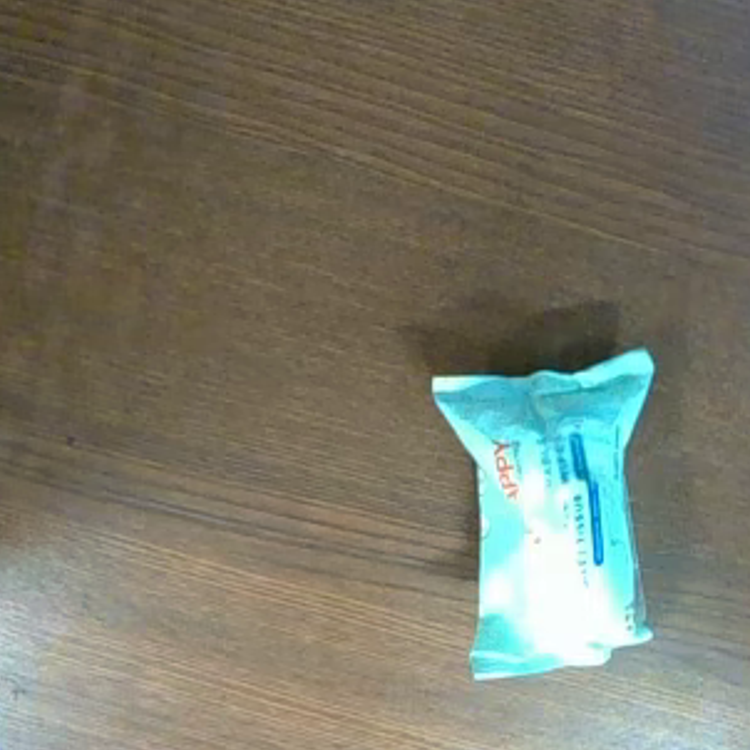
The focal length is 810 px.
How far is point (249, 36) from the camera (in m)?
0.33
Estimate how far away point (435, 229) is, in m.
0.34
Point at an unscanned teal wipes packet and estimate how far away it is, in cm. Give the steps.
Location: (542, 425)
Edge pixels: (542, 373), (582, 664)
Size in pixels = sqrt((582 - 542)^2 + (664 - 373)^2) = 294 px
True size ≈ 11.8 cm
Depth = focal length * true size / size in pixels = 810 * 11.8 / 294 = 32.5 cm
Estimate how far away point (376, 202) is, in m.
0.34
